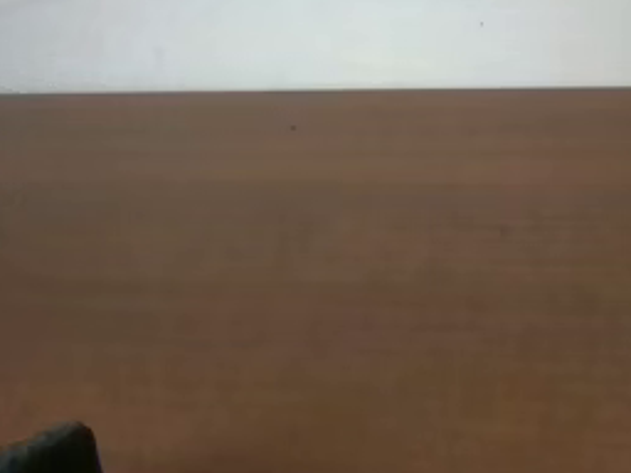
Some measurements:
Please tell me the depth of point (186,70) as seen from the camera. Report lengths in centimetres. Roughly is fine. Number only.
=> 69
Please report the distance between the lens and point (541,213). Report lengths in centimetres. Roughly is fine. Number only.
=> 44
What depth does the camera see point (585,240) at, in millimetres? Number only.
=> 413
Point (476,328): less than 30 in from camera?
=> yes
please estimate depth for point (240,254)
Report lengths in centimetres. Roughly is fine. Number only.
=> 46
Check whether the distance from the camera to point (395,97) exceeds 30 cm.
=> yes
